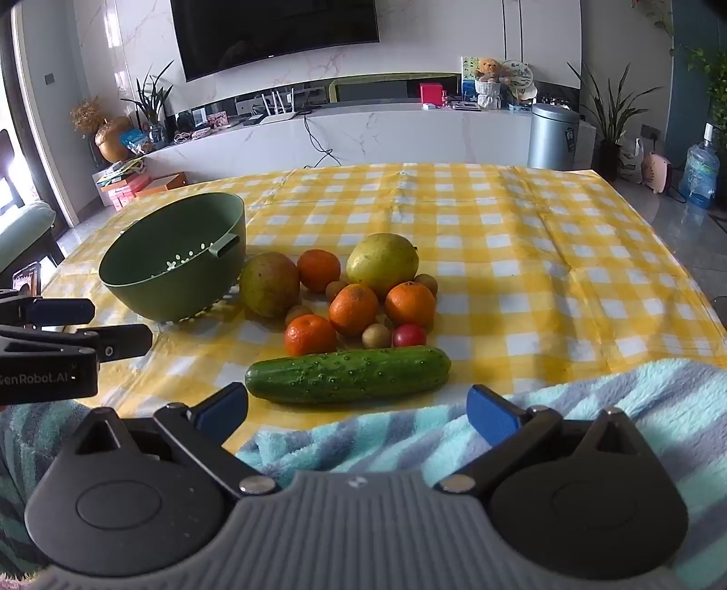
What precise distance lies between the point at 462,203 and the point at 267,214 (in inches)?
11.91

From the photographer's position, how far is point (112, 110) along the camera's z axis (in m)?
1.734

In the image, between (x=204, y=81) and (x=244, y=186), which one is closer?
(x=244, y=186)

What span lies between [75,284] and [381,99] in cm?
183.8

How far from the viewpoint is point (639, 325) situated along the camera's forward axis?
0.262 metres

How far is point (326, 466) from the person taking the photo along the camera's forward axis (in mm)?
175

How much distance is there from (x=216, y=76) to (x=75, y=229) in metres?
1.598

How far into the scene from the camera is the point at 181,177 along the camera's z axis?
1.851 metres

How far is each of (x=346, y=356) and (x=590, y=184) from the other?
0.589 meters

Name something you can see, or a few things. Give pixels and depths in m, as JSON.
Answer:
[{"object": "desk", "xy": [545, 254], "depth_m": 0.359}]

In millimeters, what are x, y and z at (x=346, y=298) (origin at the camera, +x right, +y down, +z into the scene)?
(-10, -6, 285)

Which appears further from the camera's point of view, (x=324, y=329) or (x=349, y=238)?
(x=349, y=238)

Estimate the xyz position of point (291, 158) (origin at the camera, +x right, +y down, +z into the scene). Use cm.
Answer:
(-37.4, -82.4, 176.1)

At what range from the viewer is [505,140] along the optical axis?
1525 mm

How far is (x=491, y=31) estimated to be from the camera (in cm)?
129.6

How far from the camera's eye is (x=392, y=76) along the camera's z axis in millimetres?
1609

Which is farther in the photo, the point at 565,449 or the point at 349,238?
the point at 349,238

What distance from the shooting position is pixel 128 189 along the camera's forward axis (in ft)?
5.805
